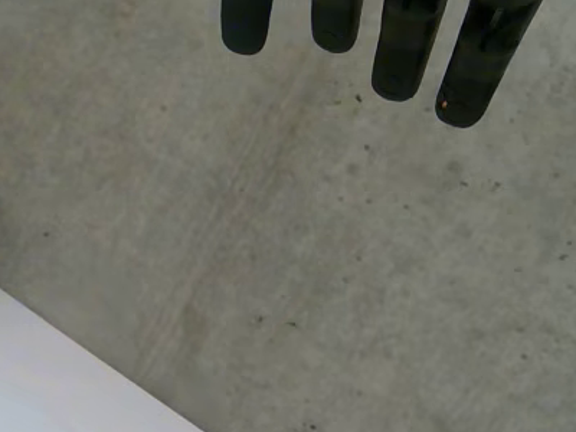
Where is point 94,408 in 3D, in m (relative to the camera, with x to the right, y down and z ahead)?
(-0.202, 0.201, 0.564)

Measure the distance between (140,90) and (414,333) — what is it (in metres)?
0.442

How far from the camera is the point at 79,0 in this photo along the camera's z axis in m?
0.749

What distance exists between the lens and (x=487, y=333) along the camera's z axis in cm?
60.8

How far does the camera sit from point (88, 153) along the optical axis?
726 mm

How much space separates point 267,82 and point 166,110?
0.131 meters

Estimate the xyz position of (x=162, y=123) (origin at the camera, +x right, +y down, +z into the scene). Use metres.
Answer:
(-0.158, -0.116, 0.708)

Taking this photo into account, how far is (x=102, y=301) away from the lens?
70.4 cm

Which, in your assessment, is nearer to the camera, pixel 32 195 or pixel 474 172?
pixel 474 172

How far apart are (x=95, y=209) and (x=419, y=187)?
0.399m

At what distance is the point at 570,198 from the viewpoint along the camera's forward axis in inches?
23.78

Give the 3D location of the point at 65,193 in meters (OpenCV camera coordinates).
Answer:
(-0.295, -0.030, 0.729)

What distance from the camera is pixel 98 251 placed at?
71.1cm

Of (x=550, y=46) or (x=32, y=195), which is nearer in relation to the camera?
(x=550, y=46)

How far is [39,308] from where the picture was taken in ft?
2.366

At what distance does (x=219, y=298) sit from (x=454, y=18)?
15.91 inches

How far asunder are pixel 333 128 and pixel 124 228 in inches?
11.22

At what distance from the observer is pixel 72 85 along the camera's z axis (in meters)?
0.740

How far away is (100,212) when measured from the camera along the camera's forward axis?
0.715 metres

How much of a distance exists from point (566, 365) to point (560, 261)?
10.4 cm
